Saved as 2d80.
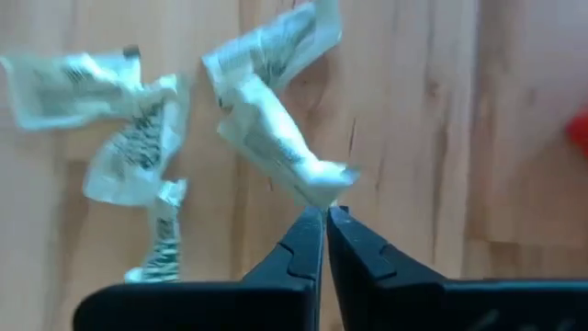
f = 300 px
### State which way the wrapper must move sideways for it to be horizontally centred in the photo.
Right.

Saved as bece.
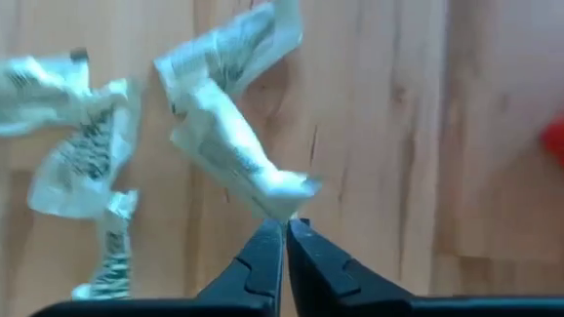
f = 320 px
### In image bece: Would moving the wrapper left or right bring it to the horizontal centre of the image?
Right.

